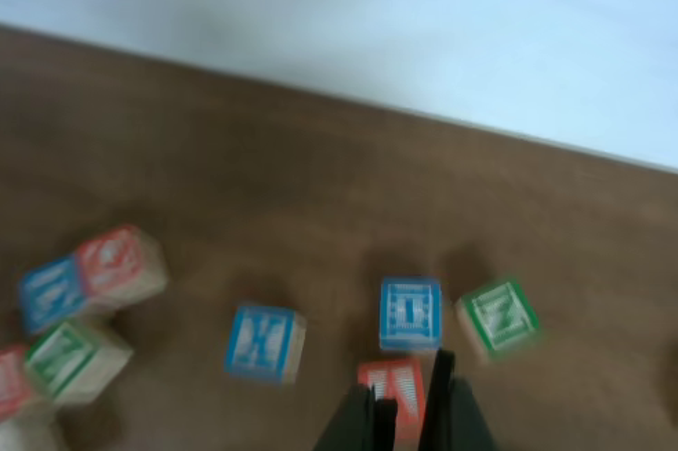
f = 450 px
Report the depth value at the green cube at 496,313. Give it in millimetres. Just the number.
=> 224
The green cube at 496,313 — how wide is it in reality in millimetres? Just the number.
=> 34
